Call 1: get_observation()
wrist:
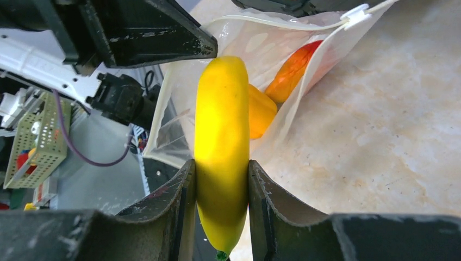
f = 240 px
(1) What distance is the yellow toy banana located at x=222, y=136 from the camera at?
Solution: 5 in.
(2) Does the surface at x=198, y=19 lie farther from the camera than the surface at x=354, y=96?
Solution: Yes.
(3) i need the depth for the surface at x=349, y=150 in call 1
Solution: 12 in.
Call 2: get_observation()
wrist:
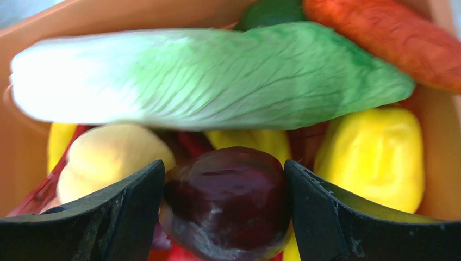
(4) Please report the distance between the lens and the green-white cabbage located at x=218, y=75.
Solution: 6 in.
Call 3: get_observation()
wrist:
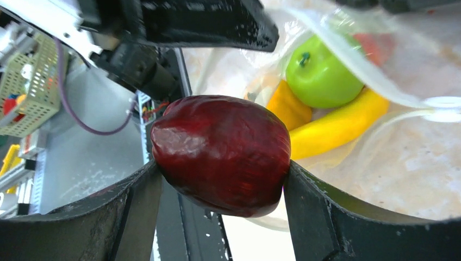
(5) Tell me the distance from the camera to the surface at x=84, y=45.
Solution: 13 in.
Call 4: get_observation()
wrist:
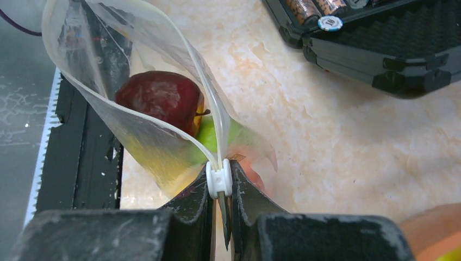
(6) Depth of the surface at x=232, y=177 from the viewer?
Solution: 5 in.
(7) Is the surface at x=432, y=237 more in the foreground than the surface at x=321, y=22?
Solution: Yes.
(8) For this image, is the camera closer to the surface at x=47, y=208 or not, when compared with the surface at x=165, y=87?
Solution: No.
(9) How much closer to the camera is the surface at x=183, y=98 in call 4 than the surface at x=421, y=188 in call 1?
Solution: 2 in.
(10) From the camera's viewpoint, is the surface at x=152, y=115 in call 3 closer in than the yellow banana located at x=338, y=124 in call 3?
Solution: No.
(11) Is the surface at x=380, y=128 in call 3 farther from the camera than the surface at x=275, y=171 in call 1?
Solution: No.
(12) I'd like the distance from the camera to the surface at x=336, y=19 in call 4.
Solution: 16 in.
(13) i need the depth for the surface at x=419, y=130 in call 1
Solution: 11 in.
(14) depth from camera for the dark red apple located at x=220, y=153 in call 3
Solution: 4 in.
